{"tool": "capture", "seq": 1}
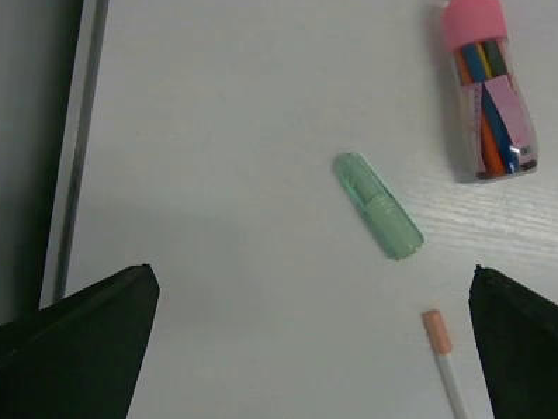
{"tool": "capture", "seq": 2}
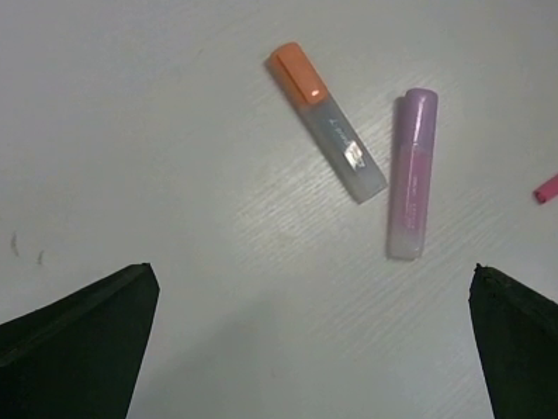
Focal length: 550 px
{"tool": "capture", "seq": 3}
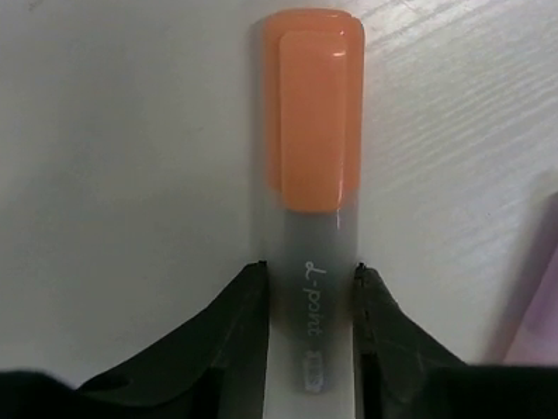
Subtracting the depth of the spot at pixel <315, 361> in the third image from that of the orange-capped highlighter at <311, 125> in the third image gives -2.5 centimeters.
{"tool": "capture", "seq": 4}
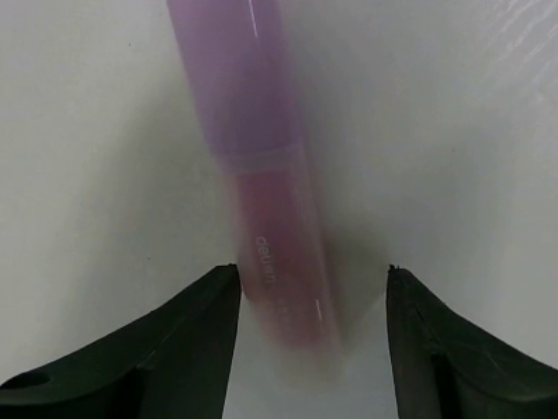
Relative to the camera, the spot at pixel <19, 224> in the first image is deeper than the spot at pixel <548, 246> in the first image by 10.8 centimeters.
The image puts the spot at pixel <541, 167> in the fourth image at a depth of 13.3 centimeters.
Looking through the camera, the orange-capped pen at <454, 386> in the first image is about 39.5 centimeters away.
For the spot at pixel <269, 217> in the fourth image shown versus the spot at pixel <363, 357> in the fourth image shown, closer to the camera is the spot at pixel <269, 217> in the fourth image shown.
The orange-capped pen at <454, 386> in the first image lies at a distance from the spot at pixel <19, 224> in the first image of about 38.8 centimeters.
